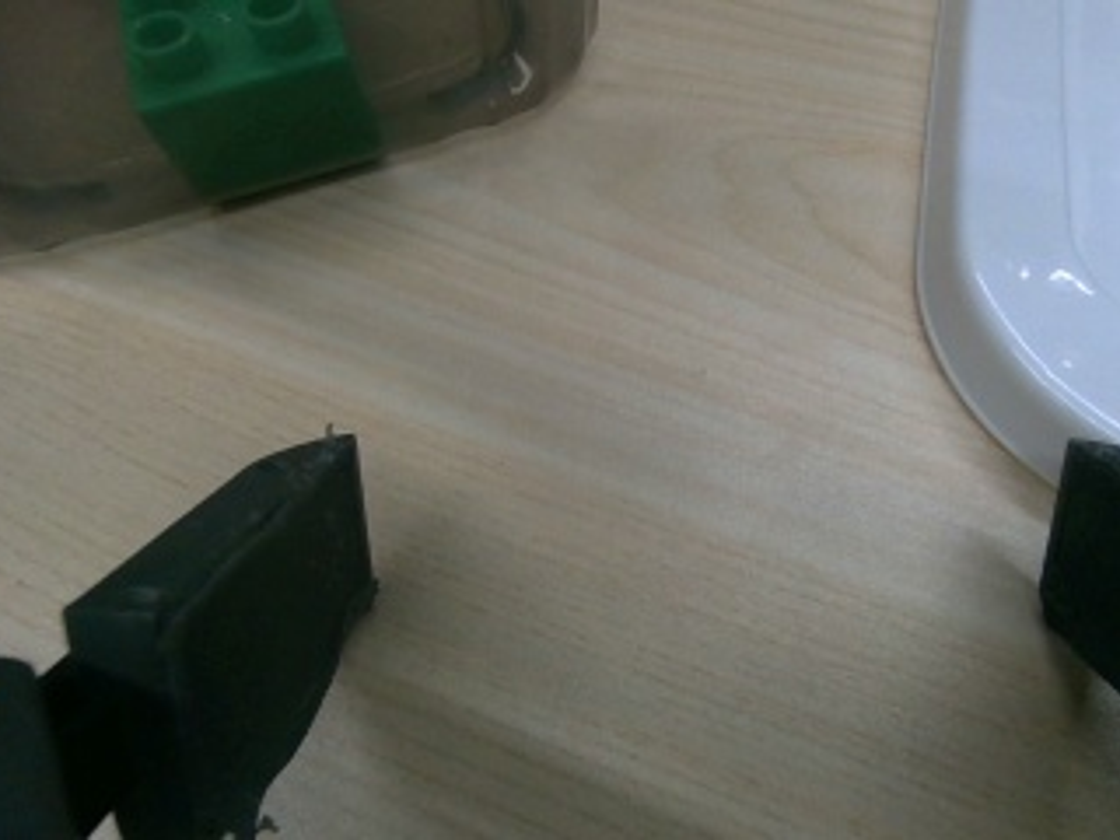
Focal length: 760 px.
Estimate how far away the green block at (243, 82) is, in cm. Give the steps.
Actual span ≈ 3.1 cm
Edge pixels: (138, 109), (349, 56)
Apparent span = sqrt((349 - 138)^2 + (109 - 56)^2) = 218 px
Distance = focal length * actual span / apparent span = 760 * 3.1 / 218 = 10.8 cm
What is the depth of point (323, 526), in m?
0.07
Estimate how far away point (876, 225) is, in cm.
12.7
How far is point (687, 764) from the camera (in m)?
0.09
